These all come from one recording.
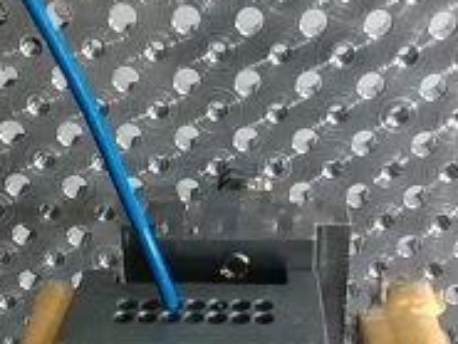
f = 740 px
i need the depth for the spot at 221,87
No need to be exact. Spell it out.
Two hundred forty-five millimetres.
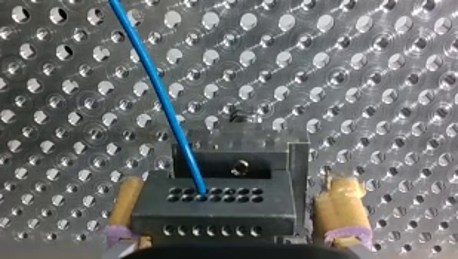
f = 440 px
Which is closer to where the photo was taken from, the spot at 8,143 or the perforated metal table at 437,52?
The perforated metal table at 437,52.
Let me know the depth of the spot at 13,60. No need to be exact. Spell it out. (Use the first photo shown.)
Two hundred forty-three millimetres.
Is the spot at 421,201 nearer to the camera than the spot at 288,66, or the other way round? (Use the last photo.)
The spot at 288,66.
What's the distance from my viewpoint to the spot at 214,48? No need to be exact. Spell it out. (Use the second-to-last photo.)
Two hundred forty millimetres.
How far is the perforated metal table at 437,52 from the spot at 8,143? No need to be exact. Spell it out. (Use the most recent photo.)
Two hundred fifty-three millimetres.
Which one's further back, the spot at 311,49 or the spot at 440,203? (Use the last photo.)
The spot at 440,203.
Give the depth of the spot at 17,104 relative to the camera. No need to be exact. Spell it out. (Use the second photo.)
Two hundred sixty-two millimetres.
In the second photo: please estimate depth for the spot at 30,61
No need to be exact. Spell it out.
Two hundred forty-nine millimetres.
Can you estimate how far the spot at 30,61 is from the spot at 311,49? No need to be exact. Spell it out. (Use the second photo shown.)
One hundred fifty-five millimetres.
